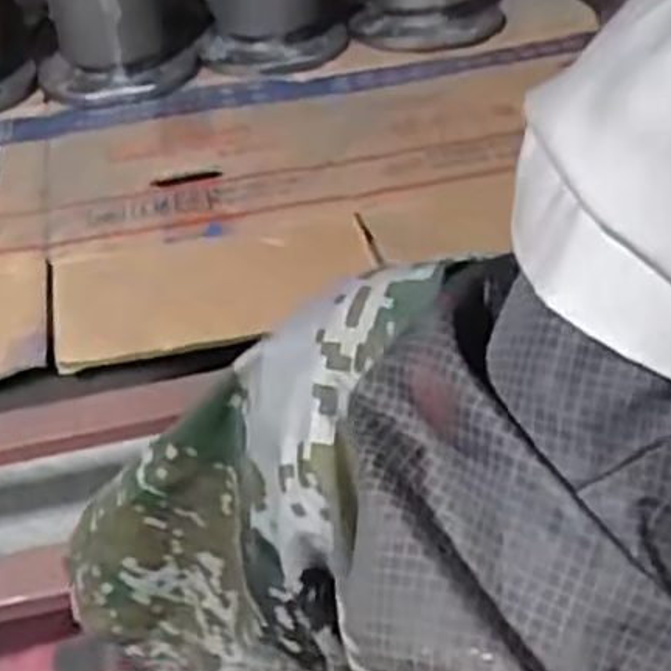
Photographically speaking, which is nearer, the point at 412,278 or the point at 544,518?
the point at 544,518

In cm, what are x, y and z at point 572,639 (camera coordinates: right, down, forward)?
(5.3, 6.8, 23.8)

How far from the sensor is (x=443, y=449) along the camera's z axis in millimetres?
269

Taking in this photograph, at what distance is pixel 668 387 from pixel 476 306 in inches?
2.53

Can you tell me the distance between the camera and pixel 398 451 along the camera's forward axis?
0.878 ft

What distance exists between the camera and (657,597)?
0.783 ft

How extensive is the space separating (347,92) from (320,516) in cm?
83.8

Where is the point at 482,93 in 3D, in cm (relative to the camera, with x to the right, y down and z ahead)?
(15.4, -25.5, 109.2)

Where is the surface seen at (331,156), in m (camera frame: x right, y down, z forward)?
(-0.004, -0.176, 1.006)

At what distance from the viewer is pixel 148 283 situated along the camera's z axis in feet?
2.745

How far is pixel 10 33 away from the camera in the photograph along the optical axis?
3.714ft

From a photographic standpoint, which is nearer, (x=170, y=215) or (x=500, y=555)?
(x=500, y=555)

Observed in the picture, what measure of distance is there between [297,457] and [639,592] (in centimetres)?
12.3

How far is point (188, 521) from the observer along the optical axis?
1.544ft

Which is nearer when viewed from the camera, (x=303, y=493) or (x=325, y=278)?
(x=303, y=493)

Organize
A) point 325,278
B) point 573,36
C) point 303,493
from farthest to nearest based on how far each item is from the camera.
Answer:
1. point 573,36
2. point 325,278
3. point 303,493

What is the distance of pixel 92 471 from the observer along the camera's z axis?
0.839m

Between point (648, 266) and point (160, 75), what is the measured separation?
955 mm

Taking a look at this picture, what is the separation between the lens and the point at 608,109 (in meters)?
0.242

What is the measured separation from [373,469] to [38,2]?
1.149m

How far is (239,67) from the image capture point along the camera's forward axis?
1.143 m

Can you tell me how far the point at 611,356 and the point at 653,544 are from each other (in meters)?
0.045

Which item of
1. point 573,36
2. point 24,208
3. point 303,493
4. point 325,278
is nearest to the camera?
point 303,493
